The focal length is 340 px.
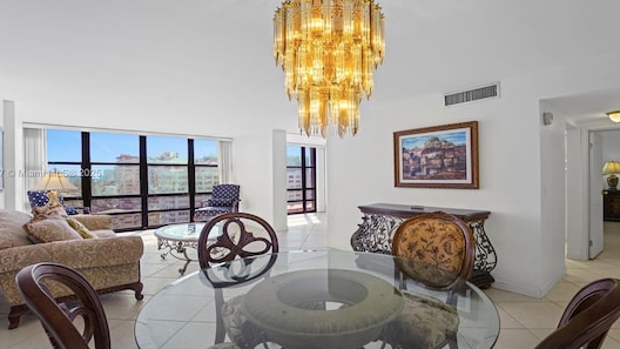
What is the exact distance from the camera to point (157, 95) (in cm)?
413

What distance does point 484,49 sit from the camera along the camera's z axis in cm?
258

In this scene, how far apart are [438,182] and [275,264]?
2412 mm

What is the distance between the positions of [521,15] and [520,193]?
6.09 feet

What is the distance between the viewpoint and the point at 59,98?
428 cm

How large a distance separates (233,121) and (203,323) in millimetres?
4823

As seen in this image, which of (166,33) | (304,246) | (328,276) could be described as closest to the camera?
(328,276)

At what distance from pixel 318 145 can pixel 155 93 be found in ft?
18.5

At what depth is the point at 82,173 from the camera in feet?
22.3

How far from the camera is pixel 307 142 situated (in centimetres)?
894

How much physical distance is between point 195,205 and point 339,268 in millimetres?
6527

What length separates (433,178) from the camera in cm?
394

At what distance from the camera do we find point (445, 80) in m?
3.39

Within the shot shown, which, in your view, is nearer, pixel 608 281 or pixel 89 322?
pixel 608 281

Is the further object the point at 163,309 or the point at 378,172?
the point at 378,172

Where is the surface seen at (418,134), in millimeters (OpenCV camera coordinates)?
(1349, -492, 4084)

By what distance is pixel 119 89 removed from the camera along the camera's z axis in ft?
12.7

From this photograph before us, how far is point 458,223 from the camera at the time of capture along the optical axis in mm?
1935

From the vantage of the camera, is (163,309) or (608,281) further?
(163,309)

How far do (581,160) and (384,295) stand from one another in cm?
436

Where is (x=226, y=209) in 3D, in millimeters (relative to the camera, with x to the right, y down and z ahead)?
(-1679, 713, 6885)

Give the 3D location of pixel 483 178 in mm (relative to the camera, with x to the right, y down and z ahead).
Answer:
(1866, 38, 3519)

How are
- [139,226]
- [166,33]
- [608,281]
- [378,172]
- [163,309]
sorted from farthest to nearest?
[139,226], [378,172], [166,33], [163,309], [608,281]
